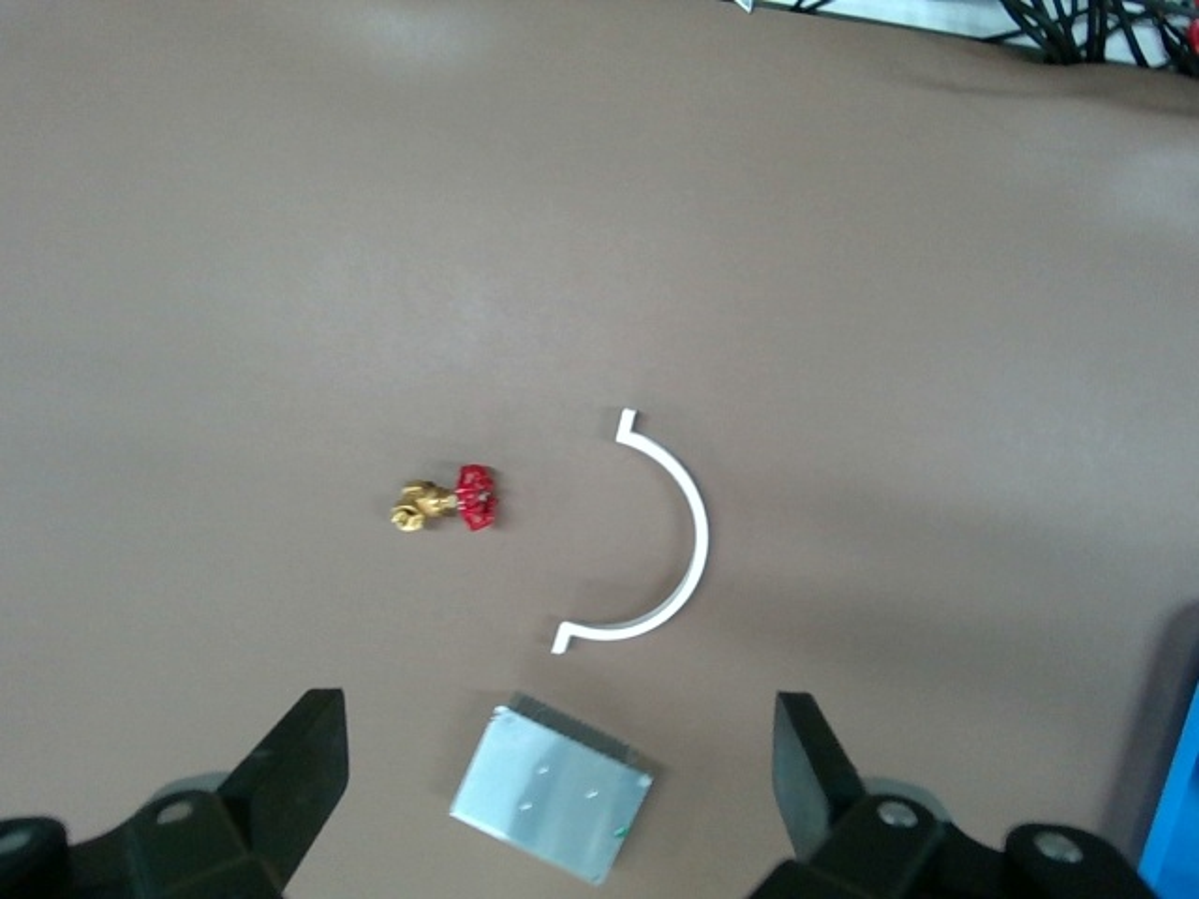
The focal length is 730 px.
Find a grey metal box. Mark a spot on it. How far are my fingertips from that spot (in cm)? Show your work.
Where the fingertips would meet: at (560, 732), depth ≈ 16.4 cm
Grey metal box: at (553, 793), depth ≈ 55.7 cm
Ahead = object depth - fingertip depth = 55.7 - 16.4 = 39.3 cm
Right of the fingertips ≈ -3.0 cm
Down from the fingertips ≈ 19.7 cm
Straight-line distance = sqrt(ahead^2 + right^2 + down^2) = sqrt(39.3^2 + (-3.0)^2 + 19.7^2) = 44.1 cm
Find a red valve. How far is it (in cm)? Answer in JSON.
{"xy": [452, 501], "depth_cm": 56.1}
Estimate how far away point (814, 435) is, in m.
0.56
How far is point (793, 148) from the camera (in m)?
0.55
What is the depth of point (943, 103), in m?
0.54
